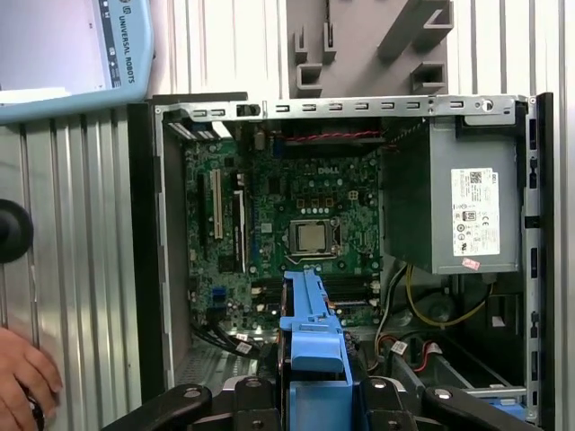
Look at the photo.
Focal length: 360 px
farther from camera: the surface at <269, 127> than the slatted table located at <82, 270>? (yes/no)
no

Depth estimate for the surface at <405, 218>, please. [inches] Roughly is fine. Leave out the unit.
15

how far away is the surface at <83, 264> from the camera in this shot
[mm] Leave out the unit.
467

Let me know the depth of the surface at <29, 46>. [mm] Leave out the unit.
430

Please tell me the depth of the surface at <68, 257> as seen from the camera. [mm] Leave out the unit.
466

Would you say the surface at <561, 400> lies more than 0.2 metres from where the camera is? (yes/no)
yes

